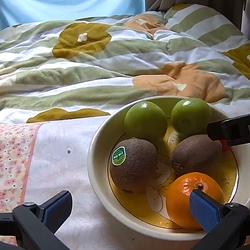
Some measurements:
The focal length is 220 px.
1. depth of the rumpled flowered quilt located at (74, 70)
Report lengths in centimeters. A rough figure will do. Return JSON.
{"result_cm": 76}
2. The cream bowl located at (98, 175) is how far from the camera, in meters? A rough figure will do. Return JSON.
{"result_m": 0.24}
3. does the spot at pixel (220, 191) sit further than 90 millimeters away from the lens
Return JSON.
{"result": true}
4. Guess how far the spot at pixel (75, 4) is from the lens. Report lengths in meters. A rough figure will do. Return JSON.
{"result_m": 1.28}
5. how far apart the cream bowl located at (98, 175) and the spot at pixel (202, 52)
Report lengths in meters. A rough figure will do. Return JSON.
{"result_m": 0.68}
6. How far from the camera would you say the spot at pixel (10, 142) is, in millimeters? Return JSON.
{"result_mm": 317}
